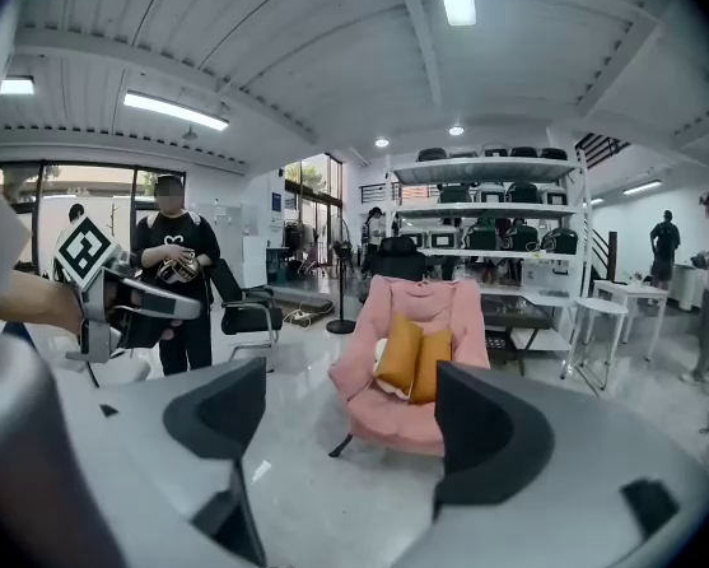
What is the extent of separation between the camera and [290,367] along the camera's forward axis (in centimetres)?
165.8

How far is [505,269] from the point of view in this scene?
267.2 centimetres

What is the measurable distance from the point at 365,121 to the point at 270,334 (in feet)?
9.654

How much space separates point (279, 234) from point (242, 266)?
5.119ft

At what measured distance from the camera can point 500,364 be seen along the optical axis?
151.5cm

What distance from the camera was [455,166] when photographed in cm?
157.6

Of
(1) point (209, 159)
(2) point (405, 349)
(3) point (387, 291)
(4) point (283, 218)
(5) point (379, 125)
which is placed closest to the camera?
(2) point (405, 349)

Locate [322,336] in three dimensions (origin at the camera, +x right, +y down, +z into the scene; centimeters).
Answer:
(-38.5, 65.1, 231.2)

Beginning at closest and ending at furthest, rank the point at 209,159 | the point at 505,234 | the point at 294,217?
the point at 505,234, the point at 209,159, the point at 294,217

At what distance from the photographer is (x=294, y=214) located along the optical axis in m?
5.294

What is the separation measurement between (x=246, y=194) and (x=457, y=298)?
456.3cm

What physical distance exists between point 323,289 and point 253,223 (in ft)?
7.648

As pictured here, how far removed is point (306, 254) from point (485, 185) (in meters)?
4.501

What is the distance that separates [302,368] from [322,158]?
705.4cm

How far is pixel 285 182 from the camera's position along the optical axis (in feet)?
15.925

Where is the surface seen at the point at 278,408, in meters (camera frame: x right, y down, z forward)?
(-0.518, 0.871, 1.169)

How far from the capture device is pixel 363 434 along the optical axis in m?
0.737

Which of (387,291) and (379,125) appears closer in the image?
(387,291)

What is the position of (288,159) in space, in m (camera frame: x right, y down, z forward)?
(-1.243, -2.330, 3.075)

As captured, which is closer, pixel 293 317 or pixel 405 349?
pixel 405 349

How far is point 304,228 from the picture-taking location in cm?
495.2

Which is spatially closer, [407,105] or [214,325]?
[407,105]

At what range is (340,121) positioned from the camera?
224.9cm
